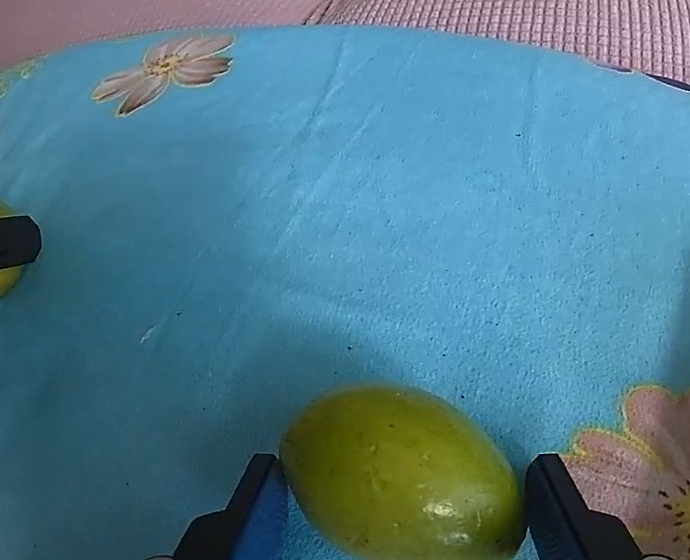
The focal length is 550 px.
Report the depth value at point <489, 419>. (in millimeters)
About 127 millimeters.
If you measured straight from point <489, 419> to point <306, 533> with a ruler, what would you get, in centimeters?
About 5.3 centimeters.
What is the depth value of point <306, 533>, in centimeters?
About 11.5 centimeters.
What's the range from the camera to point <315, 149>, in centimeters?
About 20.4 centimeters.
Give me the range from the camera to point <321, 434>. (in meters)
About 0.103 meters.
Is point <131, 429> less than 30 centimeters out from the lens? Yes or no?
Yes.
